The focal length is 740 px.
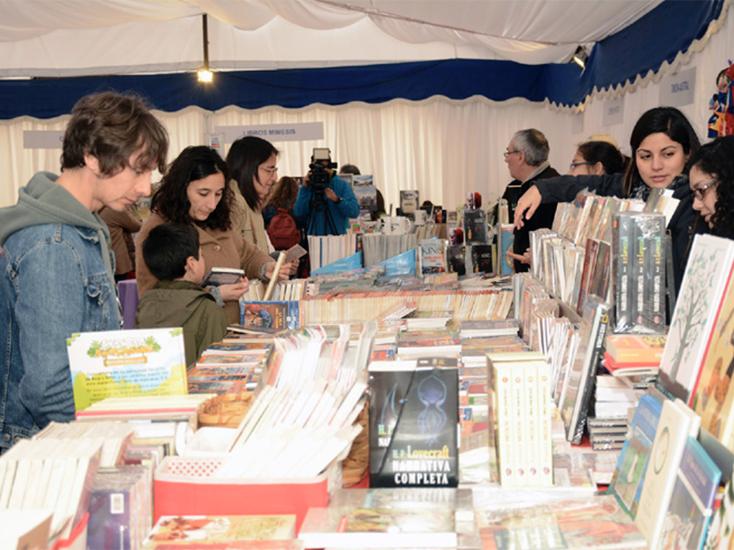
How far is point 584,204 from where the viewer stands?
270cm

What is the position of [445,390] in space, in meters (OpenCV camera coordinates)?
(0.17, 0.25, 1.61)

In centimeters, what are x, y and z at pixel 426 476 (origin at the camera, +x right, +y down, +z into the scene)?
(13, 44, 162)

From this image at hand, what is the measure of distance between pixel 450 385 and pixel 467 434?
32cm

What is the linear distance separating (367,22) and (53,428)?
1043 cm

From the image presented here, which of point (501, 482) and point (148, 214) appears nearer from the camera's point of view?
point (501, 482)

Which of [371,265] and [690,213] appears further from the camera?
[371,265]

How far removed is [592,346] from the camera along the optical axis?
1.90 meters

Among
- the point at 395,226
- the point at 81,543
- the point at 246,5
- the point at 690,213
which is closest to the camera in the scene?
the point at 81,543

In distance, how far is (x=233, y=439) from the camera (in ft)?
5.30

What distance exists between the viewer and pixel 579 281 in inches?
89.7

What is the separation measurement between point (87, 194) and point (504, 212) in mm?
4687

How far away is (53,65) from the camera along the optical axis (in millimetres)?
11564

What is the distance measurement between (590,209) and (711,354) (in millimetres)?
1227

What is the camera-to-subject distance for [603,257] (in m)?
2.02

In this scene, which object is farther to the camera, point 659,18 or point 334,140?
point 334,140

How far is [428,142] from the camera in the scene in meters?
12.1

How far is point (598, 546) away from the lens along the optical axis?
53.1 inches

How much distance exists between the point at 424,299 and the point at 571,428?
5.69 feet

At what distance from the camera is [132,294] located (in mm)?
5443

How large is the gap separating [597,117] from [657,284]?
23.3 feet

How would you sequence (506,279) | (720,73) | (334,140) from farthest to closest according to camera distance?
(334,140), (720,73), (506,279)

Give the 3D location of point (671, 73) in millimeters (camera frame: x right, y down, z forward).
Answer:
(2496, -1655, 6097)
